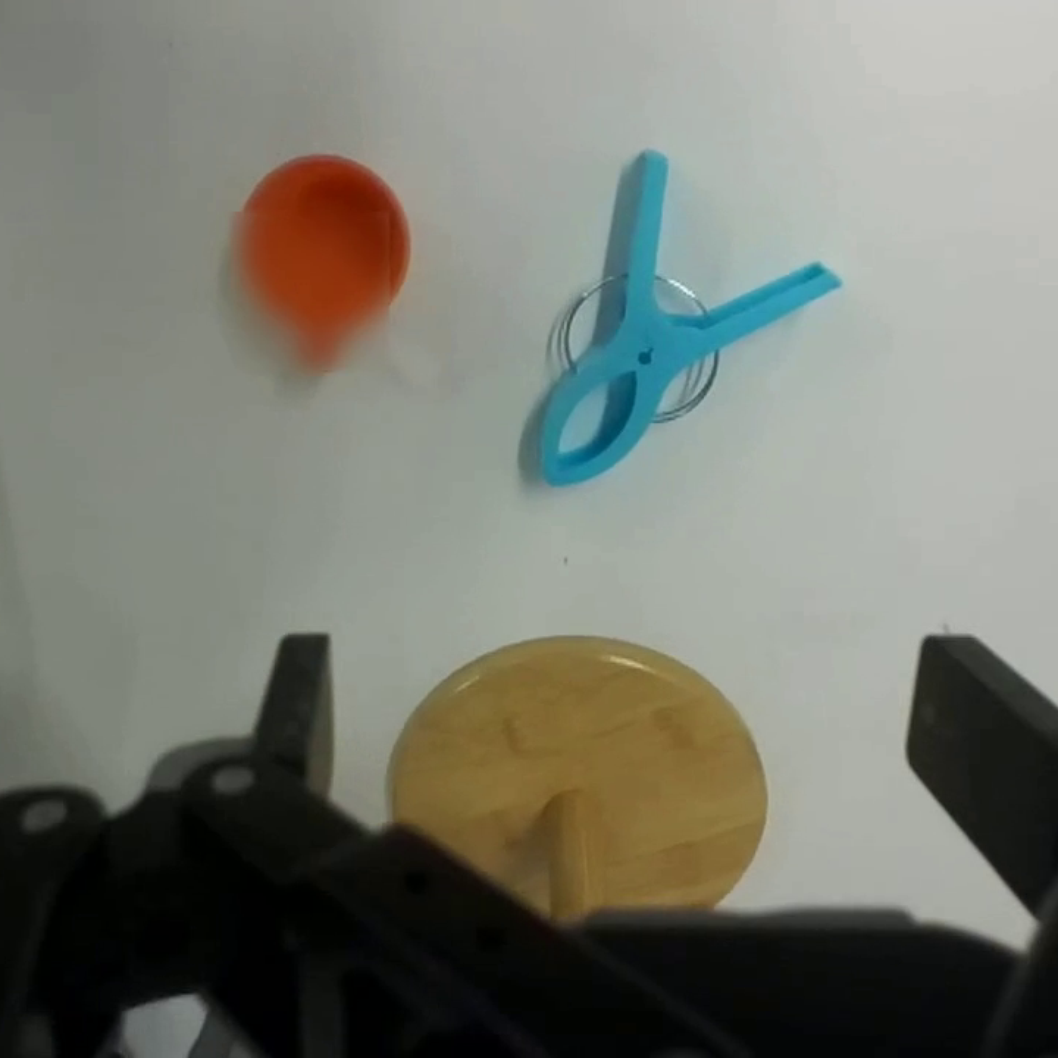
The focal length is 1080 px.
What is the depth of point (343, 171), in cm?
35.4
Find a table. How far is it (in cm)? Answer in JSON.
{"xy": [125, 485], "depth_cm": 44.3}
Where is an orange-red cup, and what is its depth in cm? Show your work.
Position in the image: (322, 241)
Edges: (256, 186), (383, 314)
Size in the image = sqrt((383 - 256)^2 + (314 - 186)^2) = 180 px
Physical size: about 5.9 cm
Depth = focal length * physical size / size in the image = 1080 * 5.9 / 180 = 35.4 cm
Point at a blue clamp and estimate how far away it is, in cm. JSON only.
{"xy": [660, 344], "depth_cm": 38.1}
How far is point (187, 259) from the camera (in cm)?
40.4
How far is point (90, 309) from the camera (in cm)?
41.6
